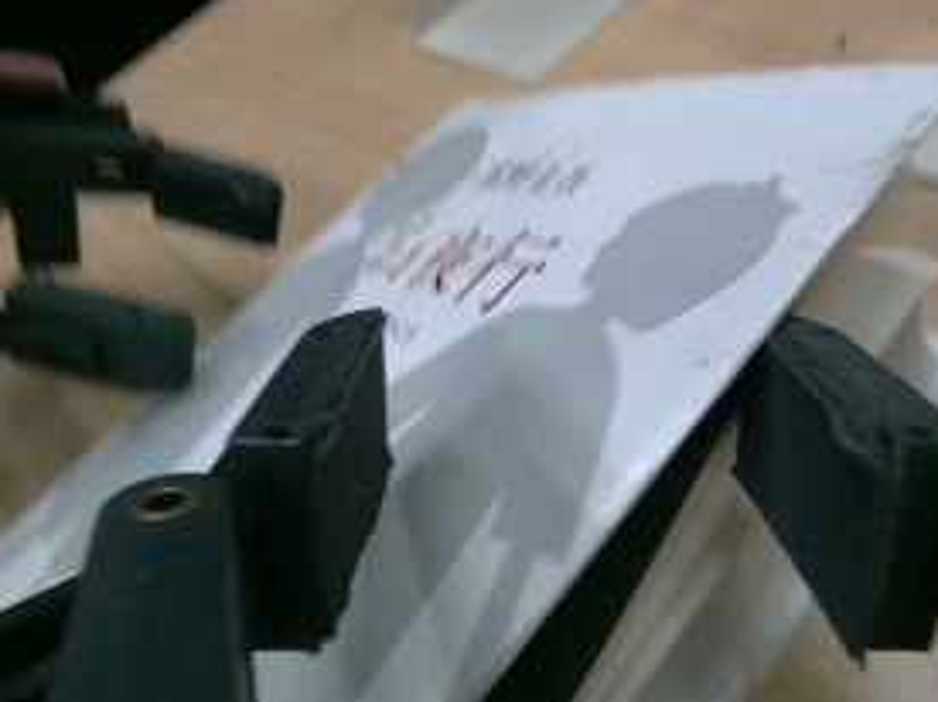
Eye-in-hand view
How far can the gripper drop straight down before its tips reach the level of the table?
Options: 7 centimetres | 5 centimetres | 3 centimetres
7 centimetres
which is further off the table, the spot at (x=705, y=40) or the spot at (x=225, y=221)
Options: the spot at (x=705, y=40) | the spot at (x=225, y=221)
the spot at (x=225, y=221)
